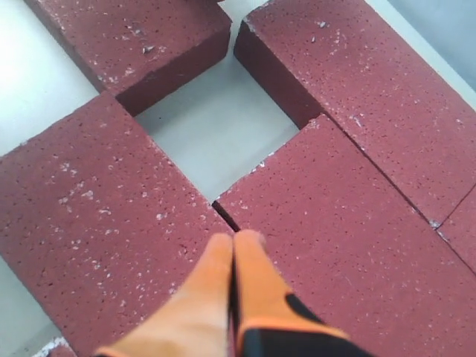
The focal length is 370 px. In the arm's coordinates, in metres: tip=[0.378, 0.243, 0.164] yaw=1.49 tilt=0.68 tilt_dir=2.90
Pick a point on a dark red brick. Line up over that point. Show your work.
Dark red brick: at (106, 227)
Spot straight below the gripper: (207, 271)
Error right in the picture ≈ -0.065 m
Error up in the picture ≈ 0.026 m
Picture right, in the arm's axes = (cos(yaw), sin(yaw)) = (cos(1.49), sin(1.49)) = (0.081, 0.997)
Picture up, in the arm's axes = (-sin(yaw), cos(yaw)) = (-0.997, 0.081)
Move = error right × picture right + error up × picture up = -0.065 × (0.081, 0.997) + 0.026 × (-0.997, 0.081) = (-0.031, -0.063) m
Target = tip + move = (0.378, 0.243) + (-0.031, -0.063) = (0.347, 0.180) m
Distance to move = √((-0.031)² + (-0.063)²) = 0.070 m
Lined up to begin with (within 0.02 m)? 0.070 ≥ 0.02, so no
